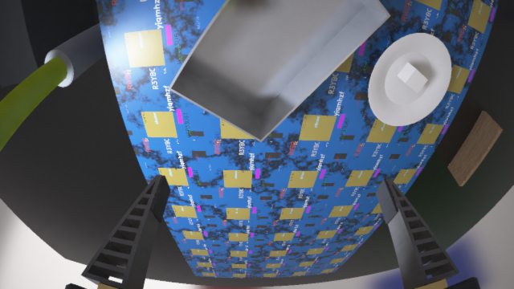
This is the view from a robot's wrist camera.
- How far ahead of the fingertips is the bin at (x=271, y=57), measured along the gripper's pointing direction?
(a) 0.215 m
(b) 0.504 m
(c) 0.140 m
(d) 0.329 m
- (d)
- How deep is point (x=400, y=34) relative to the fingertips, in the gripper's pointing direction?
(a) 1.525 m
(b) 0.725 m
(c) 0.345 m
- (c)
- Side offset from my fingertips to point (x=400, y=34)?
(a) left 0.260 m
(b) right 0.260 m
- (b)
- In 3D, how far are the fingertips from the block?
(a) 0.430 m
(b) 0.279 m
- (a)
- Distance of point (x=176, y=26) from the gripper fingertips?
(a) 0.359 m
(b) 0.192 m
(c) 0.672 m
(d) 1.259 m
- (a)
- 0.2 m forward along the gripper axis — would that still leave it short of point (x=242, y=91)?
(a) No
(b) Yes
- (b)
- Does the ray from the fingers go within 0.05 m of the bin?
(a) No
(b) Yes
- (a)
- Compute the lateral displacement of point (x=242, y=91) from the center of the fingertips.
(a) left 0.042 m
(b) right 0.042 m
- (a)
